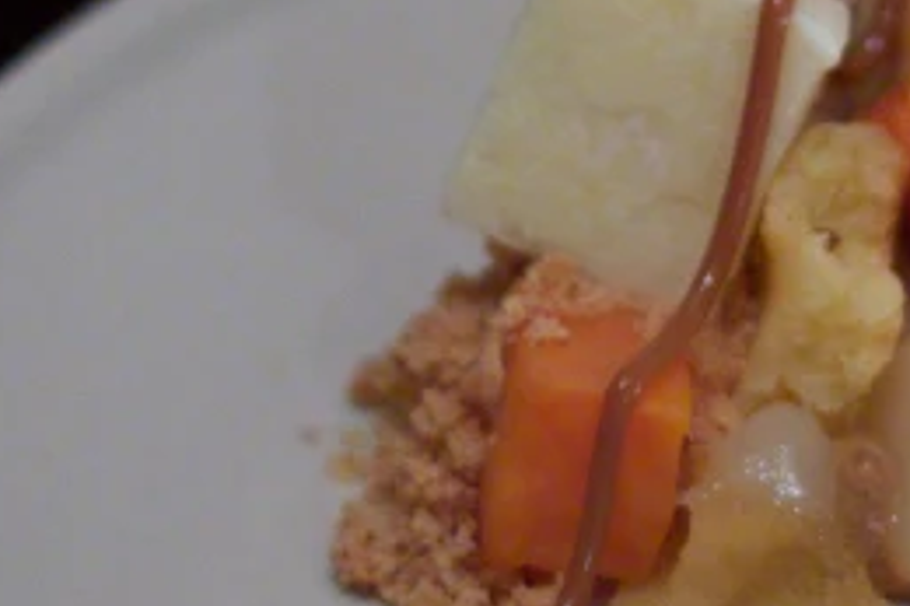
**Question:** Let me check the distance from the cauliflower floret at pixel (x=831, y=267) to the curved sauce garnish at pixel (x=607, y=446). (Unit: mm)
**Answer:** Estimated: 22mm.

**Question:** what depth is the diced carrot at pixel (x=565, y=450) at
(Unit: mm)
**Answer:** The camera is 321mm from the diced carrot at pixel (x=565, y=450).

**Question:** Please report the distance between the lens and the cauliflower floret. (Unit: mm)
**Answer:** Maybe 325mm.

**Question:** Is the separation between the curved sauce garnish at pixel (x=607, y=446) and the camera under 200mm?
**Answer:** no

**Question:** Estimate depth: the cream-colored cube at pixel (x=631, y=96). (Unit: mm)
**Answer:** Maybe 328mm.

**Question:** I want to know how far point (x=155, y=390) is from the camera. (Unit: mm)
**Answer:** It's 344mm away.

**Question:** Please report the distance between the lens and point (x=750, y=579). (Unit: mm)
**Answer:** Close to 323mm.

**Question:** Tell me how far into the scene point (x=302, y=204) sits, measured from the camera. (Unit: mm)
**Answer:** Around 364mm.

